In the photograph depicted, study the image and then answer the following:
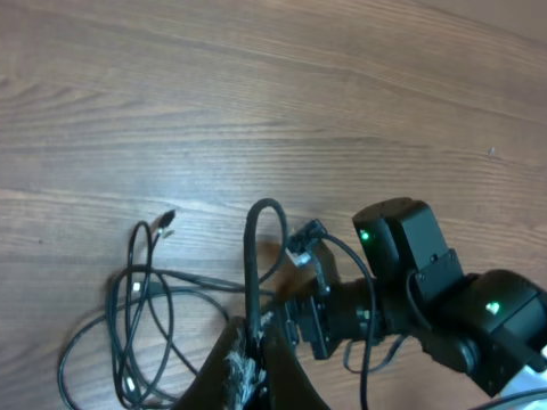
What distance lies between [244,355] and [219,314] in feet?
1.294

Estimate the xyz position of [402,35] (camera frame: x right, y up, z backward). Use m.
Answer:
(0.215, 0.282, -0.624)

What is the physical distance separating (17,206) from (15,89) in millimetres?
131

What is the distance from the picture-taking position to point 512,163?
0.695 meters

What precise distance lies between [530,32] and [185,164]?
0.733m

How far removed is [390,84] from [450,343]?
1.453 ft

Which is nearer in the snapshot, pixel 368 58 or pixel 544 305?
pixel 544 305

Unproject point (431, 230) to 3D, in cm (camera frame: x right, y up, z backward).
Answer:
(13.5, -2.2, -32.1)

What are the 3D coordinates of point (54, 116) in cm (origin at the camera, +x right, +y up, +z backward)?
(-24.8, 10.0, -40.6)

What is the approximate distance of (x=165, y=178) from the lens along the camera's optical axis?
0.447 metres

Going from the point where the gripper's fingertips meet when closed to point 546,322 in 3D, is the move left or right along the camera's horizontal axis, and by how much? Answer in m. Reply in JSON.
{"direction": "right", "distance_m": 0.201}

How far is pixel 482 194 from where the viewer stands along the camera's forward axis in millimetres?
656

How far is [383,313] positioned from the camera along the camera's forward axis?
348mm

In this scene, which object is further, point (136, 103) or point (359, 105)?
point (359, 105)

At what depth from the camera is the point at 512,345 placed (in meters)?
0.255

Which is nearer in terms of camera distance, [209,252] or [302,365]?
[209,252]

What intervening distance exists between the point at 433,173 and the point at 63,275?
0.555m

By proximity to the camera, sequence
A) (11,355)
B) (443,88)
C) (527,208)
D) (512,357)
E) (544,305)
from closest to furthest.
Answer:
1. (512,357)
2. (544,305)
3. (11,355)
4. (443,88)
5. (527,208)

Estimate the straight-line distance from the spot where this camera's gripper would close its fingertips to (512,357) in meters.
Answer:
0.238

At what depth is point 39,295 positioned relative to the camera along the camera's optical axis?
1.252ft

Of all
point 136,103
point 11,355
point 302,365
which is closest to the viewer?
point 11,355

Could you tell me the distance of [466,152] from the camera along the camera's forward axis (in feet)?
2.141

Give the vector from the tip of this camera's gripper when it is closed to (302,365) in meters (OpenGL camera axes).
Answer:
(0.043, -0.178, -0.396)

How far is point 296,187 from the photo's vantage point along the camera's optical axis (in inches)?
20.29

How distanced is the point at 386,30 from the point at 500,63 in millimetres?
266

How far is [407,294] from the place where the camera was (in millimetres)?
319

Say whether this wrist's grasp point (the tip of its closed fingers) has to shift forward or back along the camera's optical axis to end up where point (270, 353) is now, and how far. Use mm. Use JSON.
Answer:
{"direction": "back", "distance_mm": 23}
